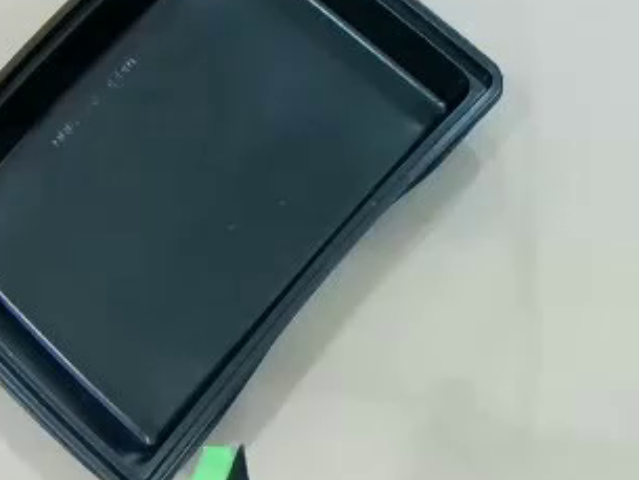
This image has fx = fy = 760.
how about point [577, 120], is it farther than 49 cm from the camera
Answer:
no
Tell me the distance from the viewpoint to point [350, 298]. (in cm)
Answer:
I'd estimate 26.4 cm.
Find the distance between point [177, 233] and the camera. (in cm)
Answer:
That's 26.7 cm.
Would point [612, 99] be more than 19 cm from the camera in this shot?
Answer:
yes
What is the depth value of point [606, 263]? (in cm)
Answer:
About 26.5 cm from the camera.
How far into the scene is point [480, 68], counting from the camera? (in cm)
Answer:
Close to 24.9 cm.
Find the distance between point [459, 361] and the camera. (in cm)
Answer:
Depth: 25.9 cm.
Please determine how far apart point [480, 68] and point [577, 120] are. (in cm)
Answer:
Close to 5.2 cm.
